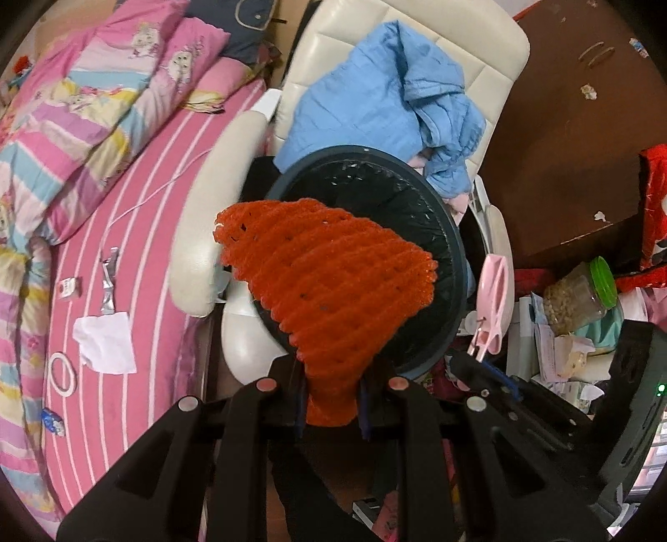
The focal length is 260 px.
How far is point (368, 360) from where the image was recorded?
0.083 metres

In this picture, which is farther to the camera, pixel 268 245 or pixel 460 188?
pixel 460 188

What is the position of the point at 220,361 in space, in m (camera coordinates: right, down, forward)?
(-0.413, 0.335, 0.846)

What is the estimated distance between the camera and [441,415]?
0.067 meters

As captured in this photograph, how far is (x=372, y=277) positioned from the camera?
0.269 ft

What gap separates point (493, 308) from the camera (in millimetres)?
144

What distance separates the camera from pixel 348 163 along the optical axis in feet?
0.917

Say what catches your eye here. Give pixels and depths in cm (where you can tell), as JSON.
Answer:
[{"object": "bed", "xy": [159, 234], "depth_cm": 43.7}, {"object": "blue cloth", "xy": [375, 96], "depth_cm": 30.0}, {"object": "silver wrapper", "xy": [109, 288]}, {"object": "orange foam net", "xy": [334, 271]}, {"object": "white paper scrap", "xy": [106, 342]}, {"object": "white ring", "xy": [63, 372]}]

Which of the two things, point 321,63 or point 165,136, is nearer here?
point 321,63

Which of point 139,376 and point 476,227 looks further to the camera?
point 476,227

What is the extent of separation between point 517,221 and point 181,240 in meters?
0.687

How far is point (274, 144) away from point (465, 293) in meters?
0.439

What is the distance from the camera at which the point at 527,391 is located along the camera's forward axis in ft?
0.433

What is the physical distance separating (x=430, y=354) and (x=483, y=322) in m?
0.128

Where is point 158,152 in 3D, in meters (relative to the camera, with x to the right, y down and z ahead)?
(-0.419, -0.287, 0.468)

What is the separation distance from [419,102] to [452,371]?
36.5 cm

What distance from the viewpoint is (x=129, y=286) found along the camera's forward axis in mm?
395

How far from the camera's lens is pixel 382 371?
8.5cm
